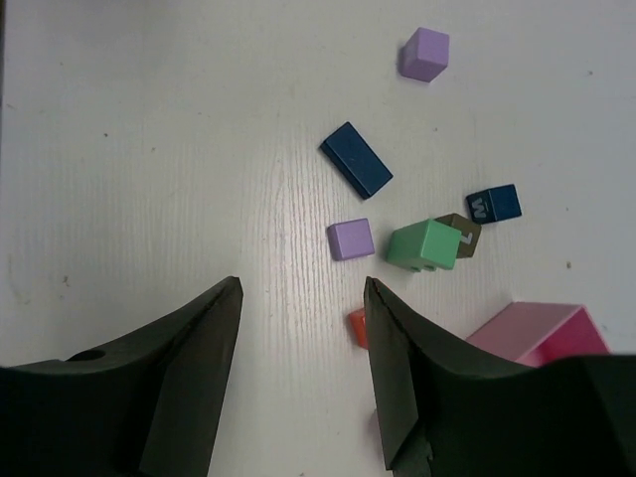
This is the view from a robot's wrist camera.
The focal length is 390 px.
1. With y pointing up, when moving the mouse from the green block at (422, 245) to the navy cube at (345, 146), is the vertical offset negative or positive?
positive
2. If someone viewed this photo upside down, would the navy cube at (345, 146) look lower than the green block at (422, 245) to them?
yes
